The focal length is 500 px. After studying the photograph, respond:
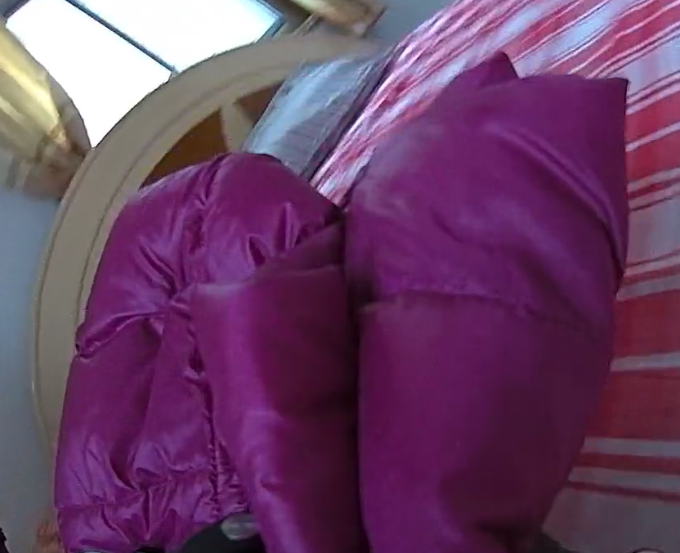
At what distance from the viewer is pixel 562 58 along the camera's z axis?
451mm

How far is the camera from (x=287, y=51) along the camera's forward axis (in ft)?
5.385

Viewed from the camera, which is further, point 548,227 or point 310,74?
point 310,74

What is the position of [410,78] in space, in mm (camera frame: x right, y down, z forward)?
(149, -430, 1015)

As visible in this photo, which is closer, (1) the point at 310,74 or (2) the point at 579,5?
(2) the point at 579,5

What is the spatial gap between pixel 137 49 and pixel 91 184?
2.013ft

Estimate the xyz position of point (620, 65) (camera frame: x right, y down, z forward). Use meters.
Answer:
(0.230, -0.179, 0.342)

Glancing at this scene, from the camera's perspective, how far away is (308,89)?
1391mm

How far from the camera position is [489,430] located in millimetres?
74

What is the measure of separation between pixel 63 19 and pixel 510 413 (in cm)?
199.1

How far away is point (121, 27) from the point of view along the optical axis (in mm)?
1550

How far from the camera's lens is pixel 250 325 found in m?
0.088

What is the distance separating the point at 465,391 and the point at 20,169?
4.885 ft

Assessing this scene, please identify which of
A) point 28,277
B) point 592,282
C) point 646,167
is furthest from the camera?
point 28,277

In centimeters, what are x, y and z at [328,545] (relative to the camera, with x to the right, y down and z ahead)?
(-0.2, 4.4, 7.3)

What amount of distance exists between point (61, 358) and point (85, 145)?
624 mm

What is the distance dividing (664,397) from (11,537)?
1.487 m

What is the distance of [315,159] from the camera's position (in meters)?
1.227

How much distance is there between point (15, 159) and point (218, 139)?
2.069 ft

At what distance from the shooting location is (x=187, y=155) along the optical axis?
1430 mm

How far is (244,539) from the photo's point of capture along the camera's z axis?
8.1 cm

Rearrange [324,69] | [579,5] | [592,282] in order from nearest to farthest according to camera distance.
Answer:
[592,282] < [579,5] < [324,69]

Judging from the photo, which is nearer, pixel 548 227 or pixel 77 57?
pixel 548 227
